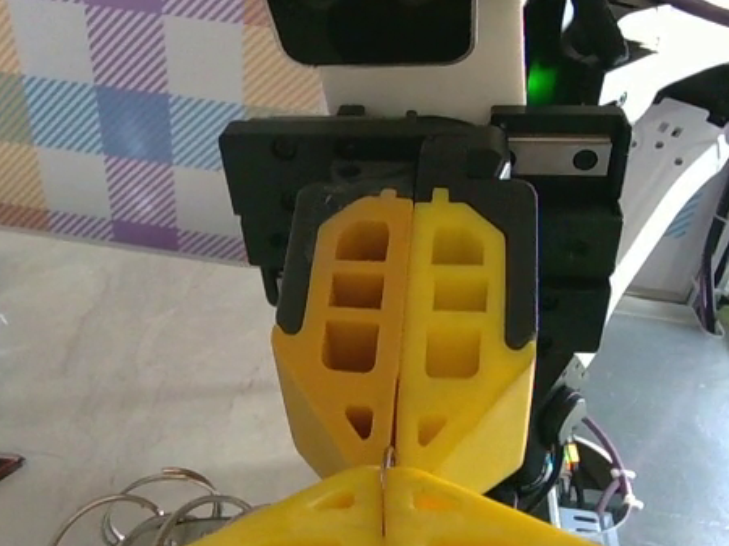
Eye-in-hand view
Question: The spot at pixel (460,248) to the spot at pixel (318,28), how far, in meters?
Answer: about 0.055 m

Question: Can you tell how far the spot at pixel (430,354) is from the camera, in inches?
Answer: about 4.7 in

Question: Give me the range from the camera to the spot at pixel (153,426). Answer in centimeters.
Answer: about 53.1 cm

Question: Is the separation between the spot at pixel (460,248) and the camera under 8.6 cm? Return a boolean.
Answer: false

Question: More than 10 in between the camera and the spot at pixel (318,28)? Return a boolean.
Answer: false

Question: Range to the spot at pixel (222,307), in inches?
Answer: about 26.5 in

